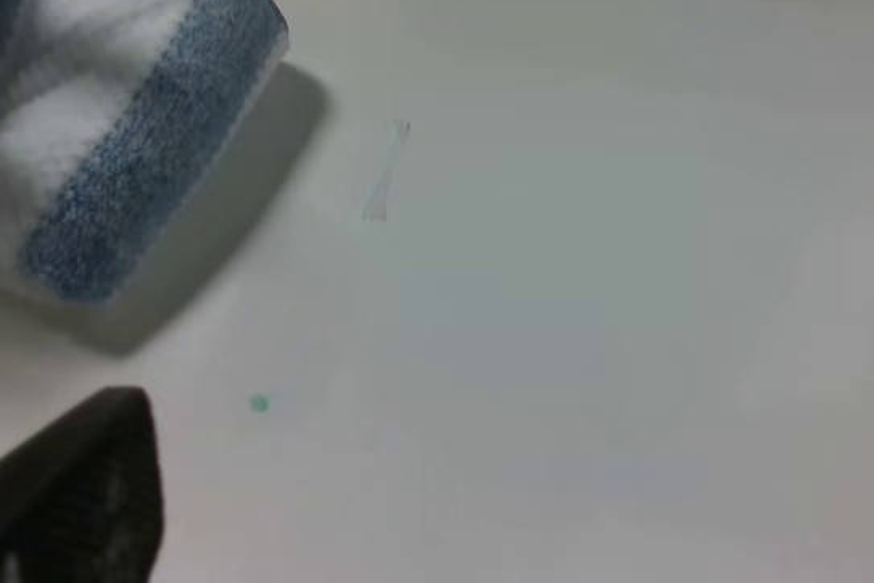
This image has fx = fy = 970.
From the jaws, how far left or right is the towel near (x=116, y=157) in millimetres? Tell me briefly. Something like 157 millimetres left.
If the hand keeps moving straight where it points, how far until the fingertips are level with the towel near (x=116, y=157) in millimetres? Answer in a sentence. I'd say 274 millimetres.
